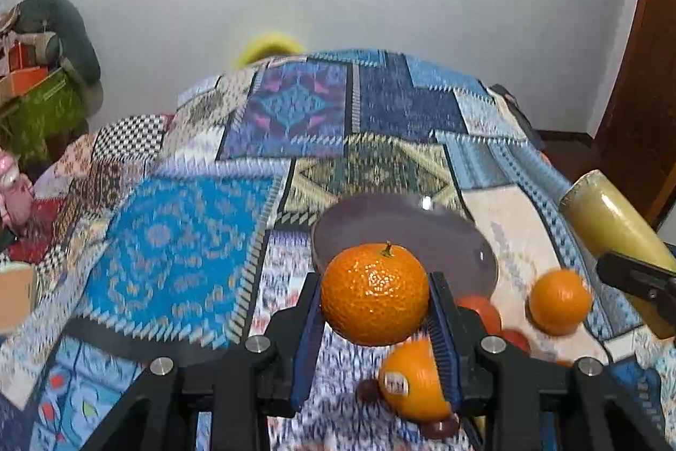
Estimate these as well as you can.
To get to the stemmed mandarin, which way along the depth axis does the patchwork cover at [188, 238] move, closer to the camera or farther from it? closer
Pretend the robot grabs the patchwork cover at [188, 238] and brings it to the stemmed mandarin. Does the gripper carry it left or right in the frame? right
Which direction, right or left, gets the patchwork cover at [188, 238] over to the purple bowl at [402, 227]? right
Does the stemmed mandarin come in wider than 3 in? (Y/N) N
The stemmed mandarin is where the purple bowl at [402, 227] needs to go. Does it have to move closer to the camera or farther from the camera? closer
